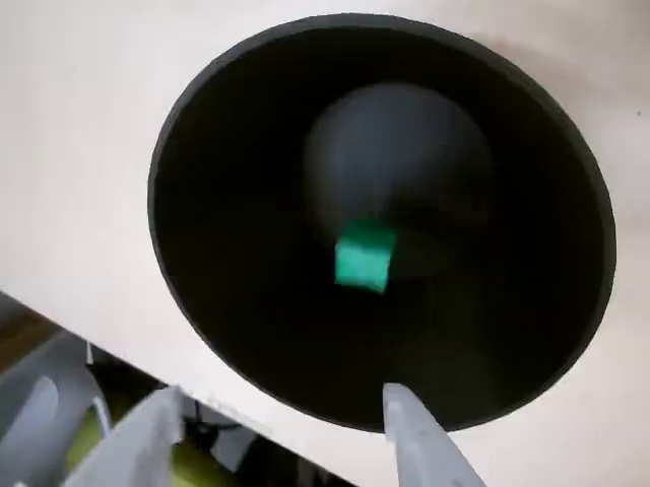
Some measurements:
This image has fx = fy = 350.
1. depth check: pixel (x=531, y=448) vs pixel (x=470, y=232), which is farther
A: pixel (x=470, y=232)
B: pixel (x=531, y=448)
B
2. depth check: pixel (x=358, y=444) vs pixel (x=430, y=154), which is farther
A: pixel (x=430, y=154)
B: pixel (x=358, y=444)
B
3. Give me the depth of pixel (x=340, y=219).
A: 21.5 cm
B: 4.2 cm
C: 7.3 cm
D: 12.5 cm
A
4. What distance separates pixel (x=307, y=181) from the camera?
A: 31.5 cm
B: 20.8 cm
B
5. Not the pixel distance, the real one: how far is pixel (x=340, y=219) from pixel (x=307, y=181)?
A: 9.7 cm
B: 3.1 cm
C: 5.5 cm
B
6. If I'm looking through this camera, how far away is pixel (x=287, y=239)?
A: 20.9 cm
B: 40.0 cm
A
